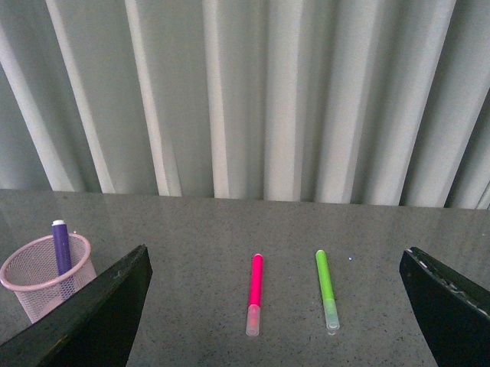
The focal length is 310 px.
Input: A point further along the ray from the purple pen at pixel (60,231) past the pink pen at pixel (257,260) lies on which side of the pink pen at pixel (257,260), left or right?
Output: right
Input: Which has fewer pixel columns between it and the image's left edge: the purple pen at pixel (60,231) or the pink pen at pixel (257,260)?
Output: the purple pen
